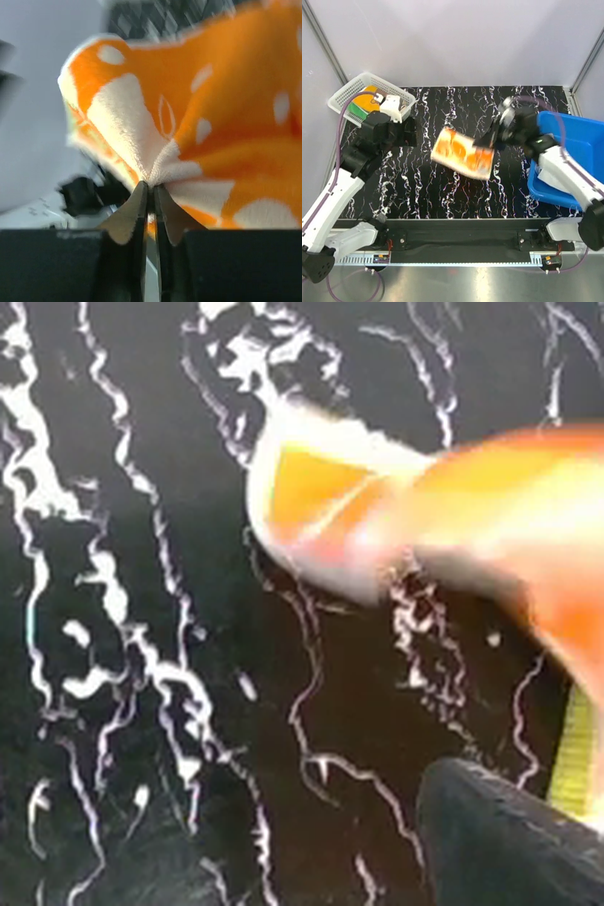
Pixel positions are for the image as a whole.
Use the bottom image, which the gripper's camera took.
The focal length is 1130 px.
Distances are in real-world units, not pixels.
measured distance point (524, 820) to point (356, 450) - 368 mm
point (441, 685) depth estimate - 457 mm
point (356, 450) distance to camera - 481 mm
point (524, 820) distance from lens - 123 mm
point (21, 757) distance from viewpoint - 412 mm
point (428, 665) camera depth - 458 mm
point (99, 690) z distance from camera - 427 mm
